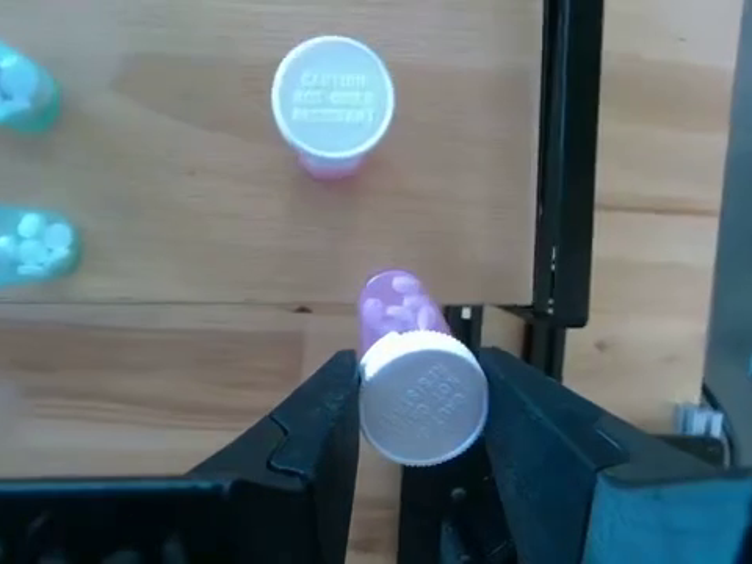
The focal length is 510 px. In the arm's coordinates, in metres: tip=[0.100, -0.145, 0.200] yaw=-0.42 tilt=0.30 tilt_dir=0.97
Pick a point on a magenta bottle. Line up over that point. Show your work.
Magenta bottle: at (412, 372)
Going straight down, the gripper lands at: (425, 369)
Error right in the image: about -0.005 m
Error up in the image: about 0.003 m
Image right, in the arm's axes = (cos(yaw), sin(yaw)) = (cos(-0.42), sin(-0.42)) = (0.913, -0.408)
Image up, in the arm's axes = (-sin(yaw), cos(yaw)) = (0.408, 0.913)
Move = error right * image right + error up * image up = -0.005 * (0.913, -0.408) + 0.003 * (0.408, 0.913) = (-0.003, 0.005) m
New position = tip + move = (0.100, -0.145) + (-0.003, 0.005) = (0.097, -0.140) m
Distance to move = sqrt((-0.003)^2 + 0.005^2) = 0.006 m
Already lined up (within 0.02 m)? 0.006 < 0.02, so yes
